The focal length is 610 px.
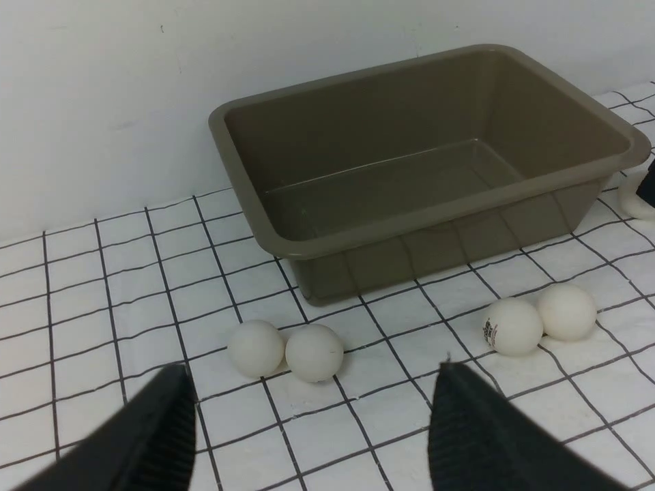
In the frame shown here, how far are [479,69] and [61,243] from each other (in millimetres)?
430

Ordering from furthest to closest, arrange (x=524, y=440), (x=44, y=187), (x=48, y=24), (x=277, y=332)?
1. (x=44, y=187)
2. (x=48, y=24)
3. (x=277, y=332)
4. (x=524, y=440)

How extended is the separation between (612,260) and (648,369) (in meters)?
0.114

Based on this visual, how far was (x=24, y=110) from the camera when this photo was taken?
504 millimetres

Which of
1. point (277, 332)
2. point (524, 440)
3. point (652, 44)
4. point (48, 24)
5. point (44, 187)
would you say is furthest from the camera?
point (652, 44)

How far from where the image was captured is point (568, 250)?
0.533 meters

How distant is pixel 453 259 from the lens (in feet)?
1.643

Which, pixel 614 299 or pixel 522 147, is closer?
pixel 614 299

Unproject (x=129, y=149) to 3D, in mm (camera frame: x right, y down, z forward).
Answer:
(-181, -88, 559)

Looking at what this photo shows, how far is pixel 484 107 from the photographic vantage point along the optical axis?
622 mm

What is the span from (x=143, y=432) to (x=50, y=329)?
1.468 ft

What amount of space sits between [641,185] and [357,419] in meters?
0.304

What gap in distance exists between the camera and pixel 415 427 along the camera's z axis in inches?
16.00

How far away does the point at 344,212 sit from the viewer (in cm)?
57.1

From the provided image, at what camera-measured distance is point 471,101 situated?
62.2cm

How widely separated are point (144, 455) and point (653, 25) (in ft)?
2.475

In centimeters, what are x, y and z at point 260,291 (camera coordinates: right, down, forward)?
(-5.6, 3.8, 50.9)

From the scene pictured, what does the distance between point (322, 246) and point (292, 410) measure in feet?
0.375

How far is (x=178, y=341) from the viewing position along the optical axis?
47.1 cm

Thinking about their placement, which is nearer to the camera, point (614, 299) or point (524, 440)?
point (524, 440)

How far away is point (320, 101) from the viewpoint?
566 mm

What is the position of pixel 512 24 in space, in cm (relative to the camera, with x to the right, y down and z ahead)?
(18.1, -21.6, 61.9)

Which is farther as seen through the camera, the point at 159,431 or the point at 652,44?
the point at 652,44
